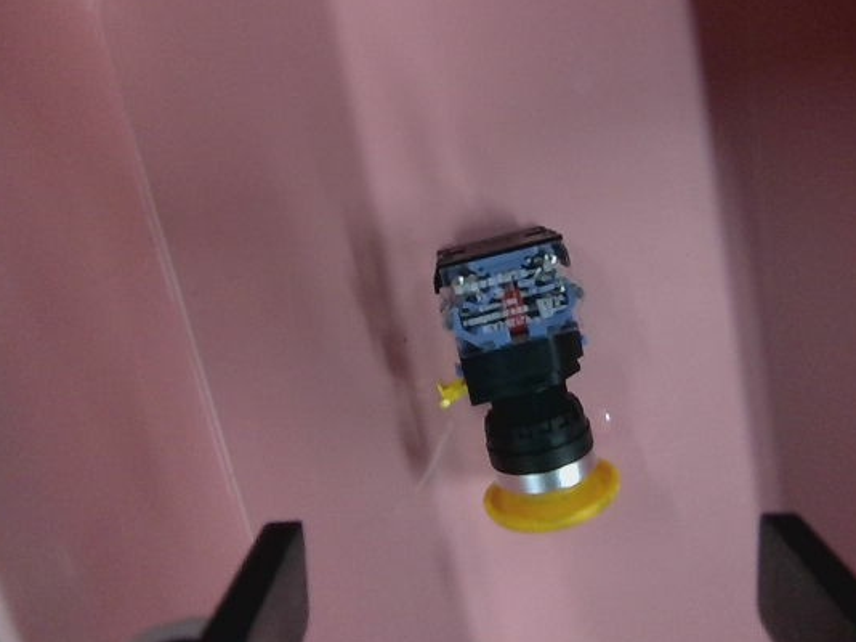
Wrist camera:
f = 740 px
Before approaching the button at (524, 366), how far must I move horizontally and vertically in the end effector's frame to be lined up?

right by 0.1 in and up by 1.1 in

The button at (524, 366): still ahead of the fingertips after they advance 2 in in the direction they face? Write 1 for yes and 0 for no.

0

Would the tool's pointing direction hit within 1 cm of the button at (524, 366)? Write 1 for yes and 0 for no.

0

